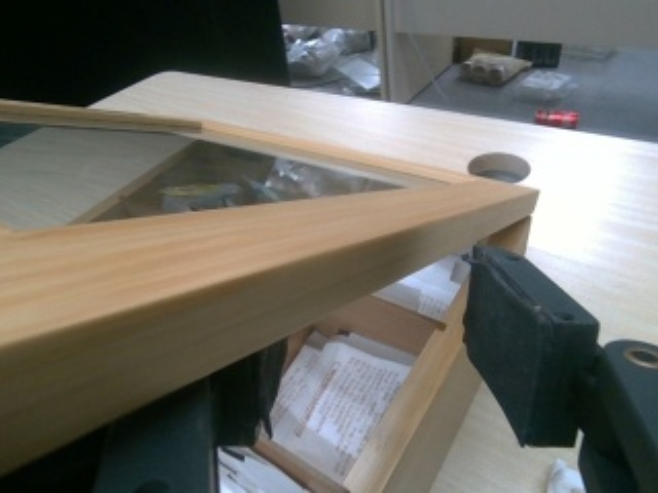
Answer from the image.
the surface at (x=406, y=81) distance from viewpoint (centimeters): 178
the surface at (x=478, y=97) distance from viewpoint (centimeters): 179
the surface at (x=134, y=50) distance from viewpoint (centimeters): 110
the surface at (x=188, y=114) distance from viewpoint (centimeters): 54
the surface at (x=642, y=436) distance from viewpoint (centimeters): 5
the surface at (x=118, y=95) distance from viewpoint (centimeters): 63
